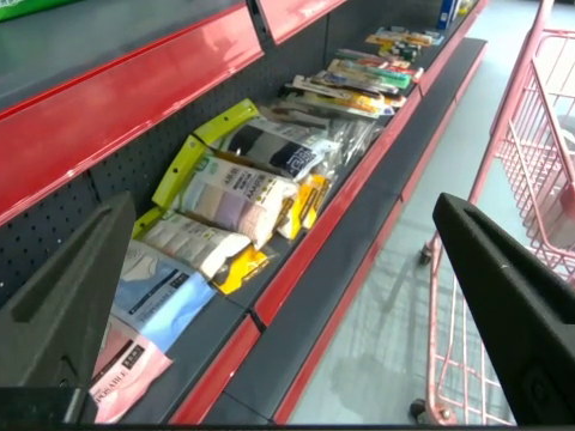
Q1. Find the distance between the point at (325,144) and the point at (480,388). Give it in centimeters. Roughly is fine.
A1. 75 cm

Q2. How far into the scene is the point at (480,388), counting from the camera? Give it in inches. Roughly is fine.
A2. 40 in

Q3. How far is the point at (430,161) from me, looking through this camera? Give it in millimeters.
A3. 1658 mm

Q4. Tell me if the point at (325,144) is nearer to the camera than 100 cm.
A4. Yes

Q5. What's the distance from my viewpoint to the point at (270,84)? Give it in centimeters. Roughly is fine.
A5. 98 cm

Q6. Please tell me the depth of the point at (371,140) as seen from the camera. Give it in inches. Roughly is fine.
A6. 35 in

